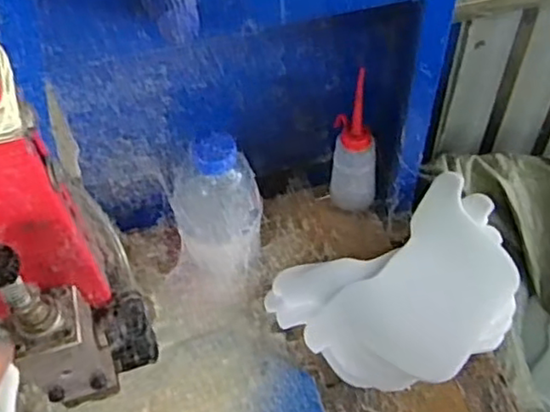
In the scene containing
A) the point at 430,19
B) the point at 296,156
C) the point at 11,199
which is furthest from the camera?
the point at 296,156

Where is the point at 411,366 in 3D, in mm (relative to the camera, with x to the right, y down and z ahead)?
(131, 154, 605)

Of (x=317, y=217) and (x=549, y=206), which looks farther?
(x=549, y=206)

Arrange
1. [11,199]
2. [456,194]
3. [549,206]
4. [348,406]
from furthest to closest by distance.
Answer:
1. [549,206]
2. [456,194]
3. [348,406]
4. [11,199]

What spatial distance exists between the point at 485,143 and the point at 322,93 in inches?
12.77

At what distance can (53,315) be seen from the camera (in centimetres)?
32.6

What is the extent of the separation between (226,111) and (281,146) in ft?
0.333

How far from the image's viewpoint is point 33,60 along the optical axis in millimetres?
440

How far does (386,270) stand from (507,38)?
350mm

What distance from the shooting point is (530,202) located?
863mm

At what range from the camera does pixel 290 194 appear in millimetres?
760

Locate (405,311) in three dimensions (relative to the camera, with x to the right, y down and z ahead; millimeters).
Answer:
(129, 104, 624)

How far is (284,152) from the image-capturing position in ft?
2.533

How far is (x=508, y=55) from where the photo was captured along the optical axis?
31.11 inches

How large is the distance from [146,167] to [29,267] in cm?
40.8

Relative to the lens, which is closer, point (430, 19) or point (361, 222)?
point (430, 19)

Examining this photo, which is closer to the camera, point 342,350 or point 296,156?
point 342,350

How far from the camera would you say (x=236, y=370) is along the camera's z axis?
629 millimetres

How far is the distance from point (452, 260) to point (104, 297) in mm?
401

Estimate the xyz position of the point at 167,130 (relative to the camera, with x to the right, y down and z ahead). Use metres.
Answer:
(-0.113, -0.080, 0.691)

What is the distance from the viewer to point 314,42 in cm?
65.5

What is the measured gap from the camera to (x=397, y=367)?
0.607 m

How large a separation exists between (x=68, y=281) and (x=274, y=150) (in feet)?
1.466
